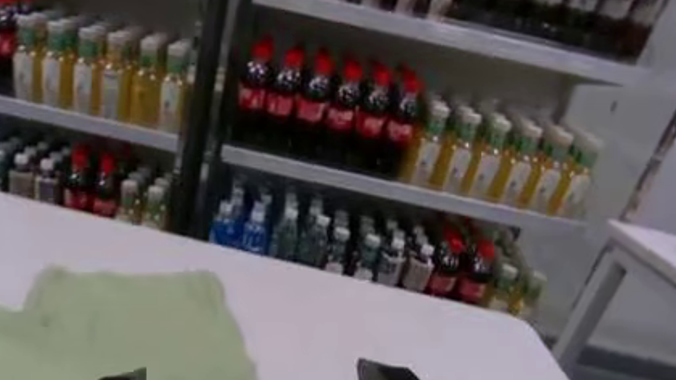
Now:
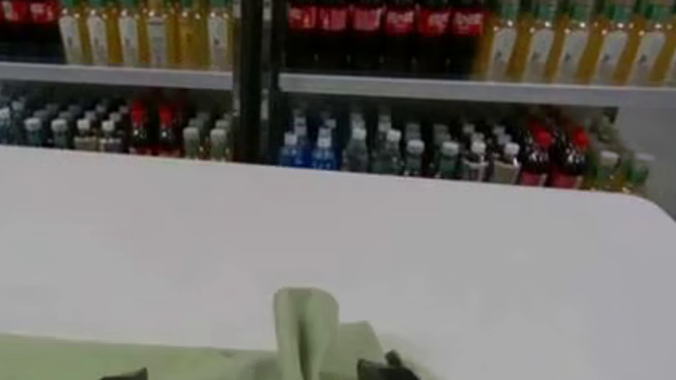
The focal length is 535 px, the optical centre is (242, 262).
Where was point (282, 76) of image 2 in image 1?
[225, 147]
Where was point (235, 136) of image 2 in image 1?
[173, 193]
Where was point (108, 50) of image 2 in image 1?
[59, 93]
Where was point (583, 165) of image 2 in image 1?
[487, 274]
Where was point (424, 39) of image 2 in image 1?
[359, 138]
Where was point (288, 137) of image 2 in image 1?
[224, 205]
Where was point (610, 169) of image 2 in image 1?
[510, 282]
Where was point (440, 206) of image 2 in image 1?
[346, 302]
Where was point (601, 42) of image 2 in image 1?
[509, 169]
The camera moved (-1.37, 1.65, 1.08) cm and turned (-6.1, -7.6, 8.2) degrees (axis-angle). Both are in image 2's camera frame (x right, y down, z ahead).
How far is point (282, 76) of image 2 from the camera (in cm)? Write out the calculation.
Same point in image 1: (225, 147)
Lens distortion: small
With the camera's turn undone = (225, 147) rotated by (6.1, 7.6, -8.2) degrees = (276, 84)
Parallax in y = 84 − 76 = 8 px, too small to triangulate
Depth ≈ 120.1 cm
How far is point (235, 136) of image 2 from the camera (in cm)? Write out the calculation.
Same point in image 1: (173, 193)
Lens distortion: small
With the camera's turn undone = (173, 193) rotated by (6.1, 7.6, -8.2) degrees = (230, 141)
Parallax in x = 230 − 235 = -5 px, too small to triangulate
Depth ≈ 124.3 cm
